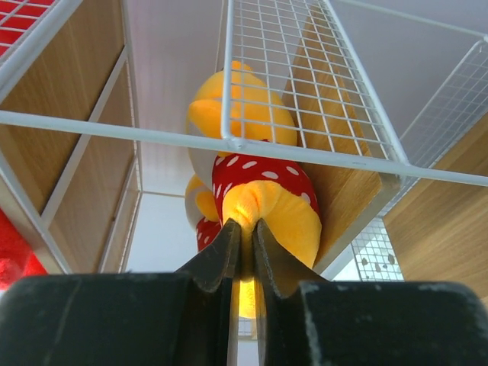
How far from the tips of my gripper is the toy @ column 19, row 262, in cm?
Around 11.5 cm
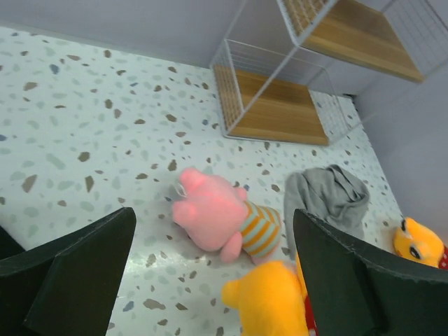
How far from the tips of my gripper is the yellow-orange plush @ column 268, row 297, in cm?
Around 17.6 cm
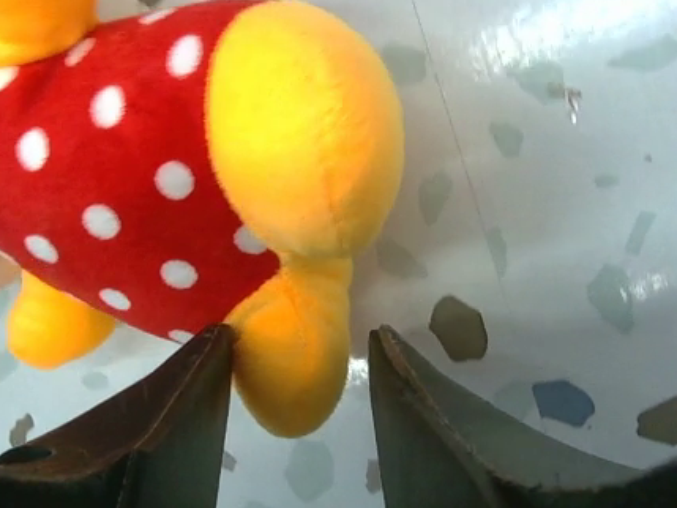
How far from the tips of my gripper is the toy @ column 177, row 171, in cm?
Around 5.2 cm
